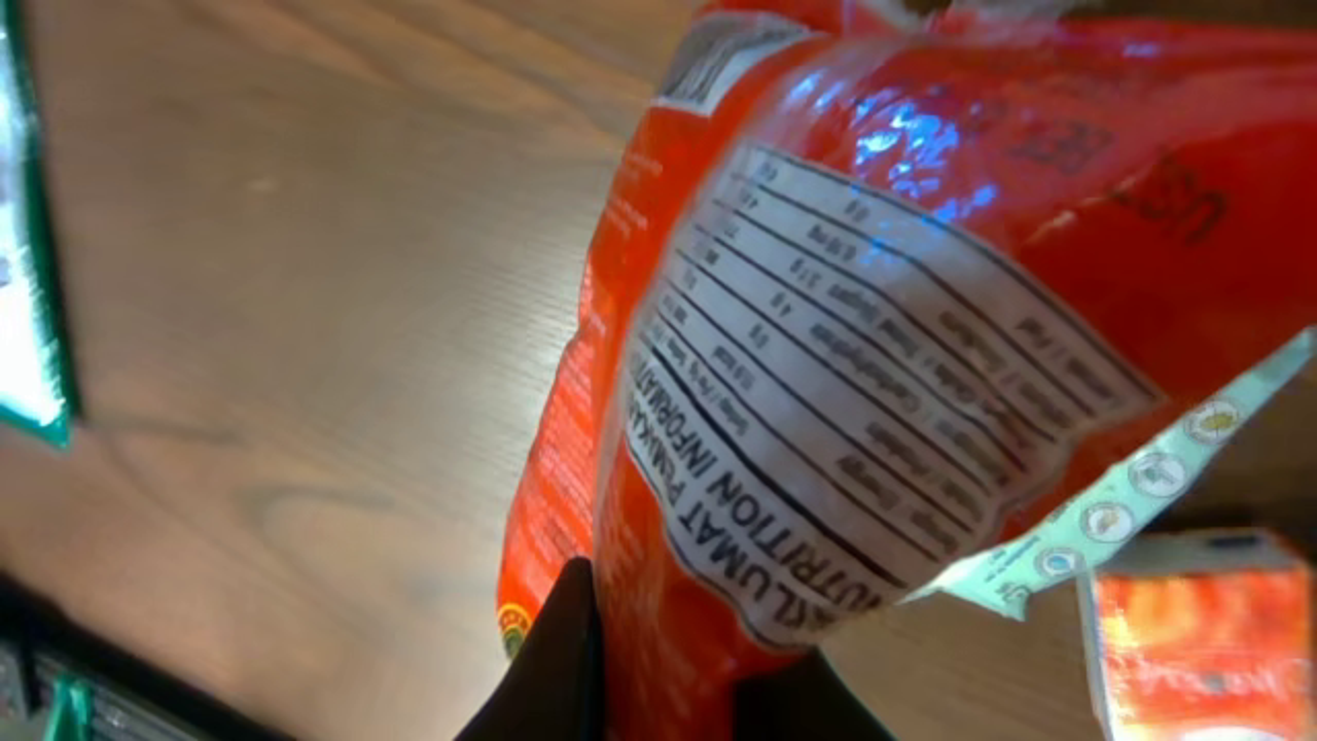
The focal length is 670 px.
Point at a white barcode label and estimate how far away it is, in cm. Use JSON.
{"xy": [875, 383], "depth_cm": 5.5}
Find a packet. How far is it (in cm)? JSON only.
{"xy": [33, 361], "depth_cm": 32.7}
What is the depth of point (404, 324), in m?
0.270
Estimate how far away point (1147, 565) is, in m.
0.191
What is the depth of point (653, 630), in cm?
6.3
